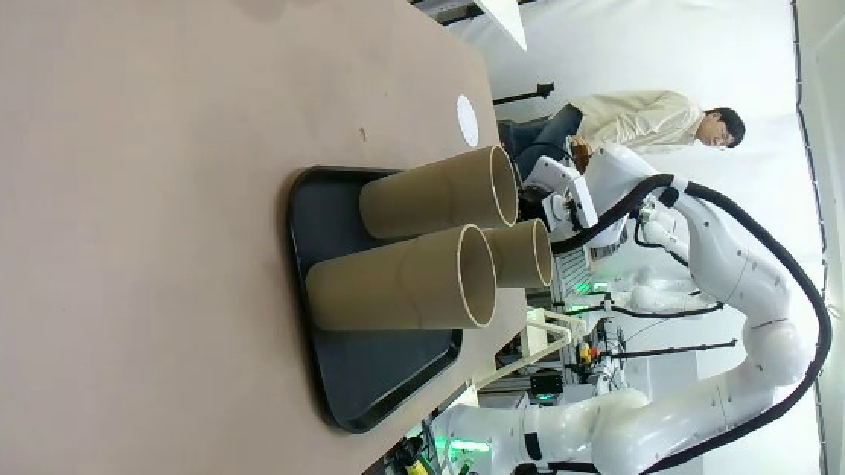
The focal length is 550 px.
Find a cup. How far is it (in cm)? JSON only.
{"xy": [462, 189], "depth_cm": 51.8}
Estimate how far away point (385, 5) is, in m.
0.686
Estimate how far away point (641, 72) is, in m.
2.672
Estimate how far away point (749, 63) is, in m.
2.528
